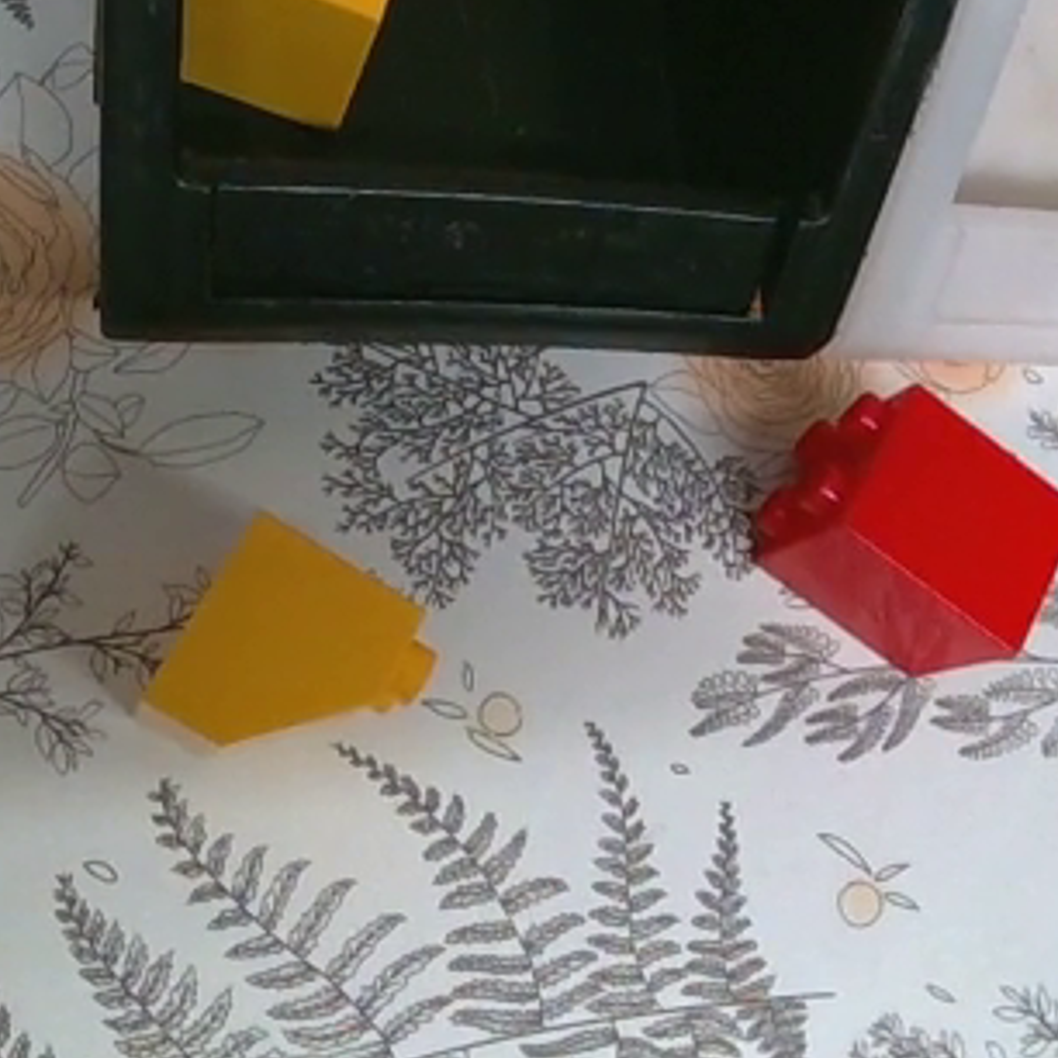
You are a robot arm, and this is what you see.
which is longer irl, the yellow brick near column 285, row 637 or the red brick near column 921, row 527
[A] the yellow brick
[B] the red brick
B
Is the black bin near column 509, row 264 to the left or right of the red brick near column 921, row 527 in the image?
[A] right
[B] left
B
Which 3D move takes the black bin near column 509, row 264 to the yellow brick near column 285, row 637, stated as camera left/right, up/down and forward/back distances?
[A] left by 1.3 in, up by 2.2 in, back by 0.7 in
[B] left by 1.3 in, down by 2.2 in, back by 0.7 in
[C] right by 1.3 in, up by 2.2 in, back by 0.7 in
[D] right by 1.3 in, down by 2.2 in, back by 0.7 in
B
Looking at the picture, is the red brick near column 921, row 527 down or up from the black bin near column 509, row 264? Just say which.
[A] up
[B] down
B
